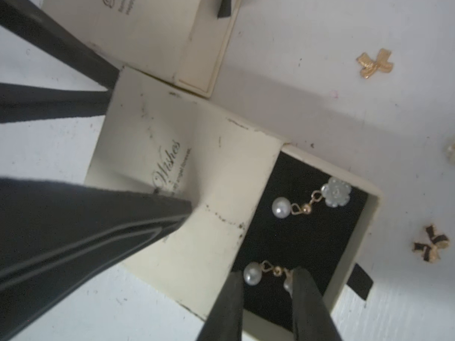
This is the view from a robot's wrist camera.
- In the photo, do the fingertips sit to the right or to the left of the drawer-style box @ x=184, y=147?
- Right
- On screen, must the earrings move down or up to reach the gold bow @ x=376, y=62?
- Up
- Direction to move the gold bow @ x=376, y=62 so it's aligned with the gripper (right/left, image frame)?
- Left
